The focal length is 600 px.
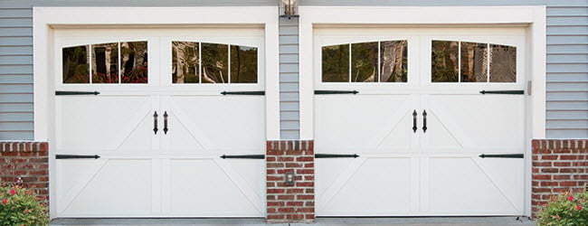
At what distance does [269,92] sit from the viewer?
19.2ft

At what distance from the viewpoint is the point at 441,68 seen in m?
6.10

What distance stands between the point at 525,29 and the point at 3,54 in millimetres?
5195

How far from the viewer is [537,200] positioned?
19.5 feet

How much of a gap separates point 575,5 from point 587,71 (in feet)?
2.17

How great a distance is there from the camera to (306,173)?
588 centimetres

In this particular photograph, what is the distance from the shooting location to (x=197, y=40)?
604cm

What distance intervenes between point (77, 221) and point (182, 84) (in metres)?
1.75

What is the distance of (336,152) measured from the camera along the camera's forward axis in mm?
6105

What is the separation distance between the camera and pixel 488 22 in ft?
19.3

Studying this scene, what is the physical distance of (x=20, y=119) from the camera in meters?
5.86

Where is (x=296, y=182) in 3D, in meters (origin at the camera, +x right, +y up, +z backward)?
(0.02, -0.68, -5.88)

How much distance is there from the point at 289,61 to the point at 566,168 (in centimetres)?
295

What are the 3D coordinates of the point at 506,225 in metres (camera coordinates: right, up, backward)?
(2.09, -1.11, -5.87)

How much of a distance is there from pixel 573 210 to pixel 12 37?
5.26 metres

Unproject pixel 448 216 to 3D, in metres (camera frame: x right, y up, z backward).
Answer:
(1.60, -1.08, -6.18)

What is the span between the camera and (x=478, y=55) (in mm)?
6086

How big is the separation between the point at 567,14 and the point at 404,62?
5.39ft
